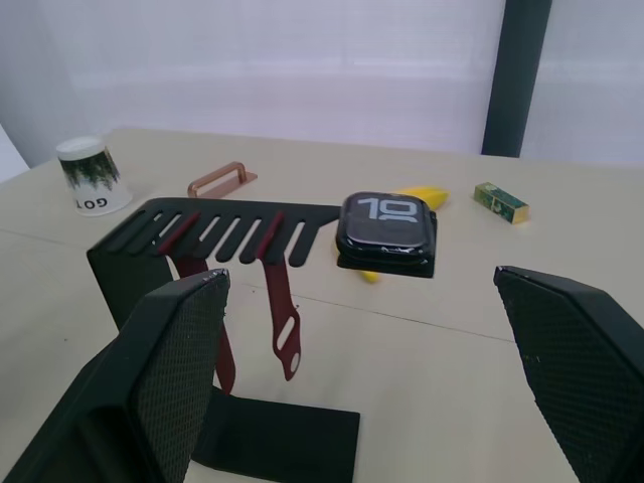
the black slotted stand depth estimate = 0.177 metres
required jaw opening for the white paper cup = 0.068 metres
the white paper cup maximum length = 0.108 metres
the white paper cup camera distance = 0.519 metres
